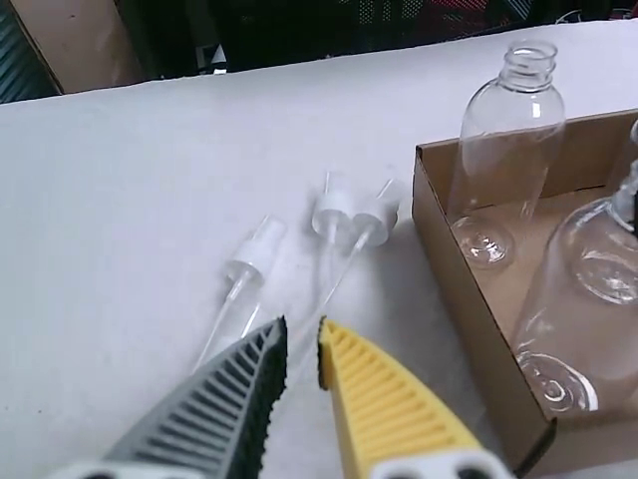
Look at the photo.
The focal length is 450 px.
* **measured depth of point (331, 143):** 348 mm
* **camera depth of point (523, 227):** 245 mm
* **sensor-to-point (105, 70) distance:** 1405 mm
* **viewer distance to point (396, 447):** 81 mm
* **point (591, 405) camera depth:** 191 mm
